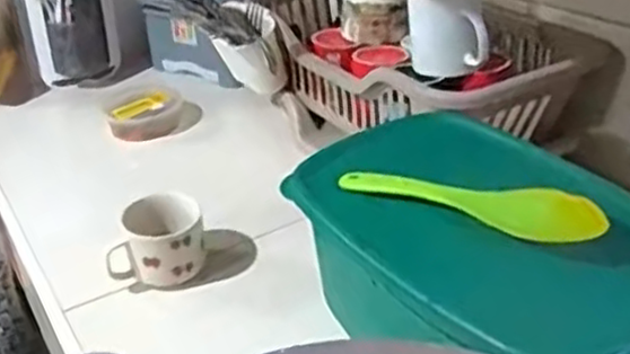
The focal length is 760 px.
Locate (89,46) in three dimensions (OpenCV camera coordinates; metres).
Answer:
(-0.368, -0.212, 1.188)

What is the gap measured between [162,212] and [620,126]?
51.3 cm

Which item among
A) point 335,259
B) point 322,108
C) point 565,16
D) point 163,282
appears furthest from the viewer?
point 322,108

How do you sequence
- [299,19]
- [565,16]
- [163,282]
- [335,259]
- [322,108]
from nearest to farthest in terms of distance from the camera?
[335,259]
[163,282]
[565,16]
[322,108]
[299,19]

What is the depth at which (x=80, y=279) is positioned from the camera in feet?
3.77

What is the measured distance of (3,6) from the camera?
3.782 ft

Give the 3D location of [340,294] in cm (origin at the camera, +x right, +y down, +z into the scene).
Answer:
(1.8, 10.1, 68.9)

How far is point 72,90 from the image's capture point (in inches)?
49.23

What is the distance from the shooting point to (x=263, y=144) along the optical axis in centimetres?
108.9

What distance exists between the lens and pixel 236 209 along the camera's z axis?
111.2cm

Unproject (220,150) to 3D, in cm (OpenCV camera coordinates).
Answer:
(-13.9, -3.8, 109.6)

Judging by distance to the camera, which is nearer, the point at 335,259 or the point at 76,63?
the point at 335,259

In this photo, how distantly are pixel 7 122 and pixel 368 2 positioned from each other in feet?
2.01

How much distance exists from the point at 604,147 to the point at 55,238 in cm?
76.5

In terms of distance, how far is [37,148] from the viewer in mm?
1113

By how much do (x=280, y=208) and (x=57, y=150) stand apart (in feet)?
1.14

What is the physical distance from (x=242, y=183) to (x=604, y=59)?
49.5cm

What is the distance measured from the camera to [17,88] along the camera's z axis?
121.5 cm

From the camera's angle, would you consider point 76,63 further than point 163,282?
Yes

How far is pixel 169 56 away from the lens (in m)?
1.28

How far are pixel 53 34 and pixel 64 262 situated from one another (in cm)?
36.5

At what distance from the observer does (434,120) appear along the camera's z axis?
0.73m
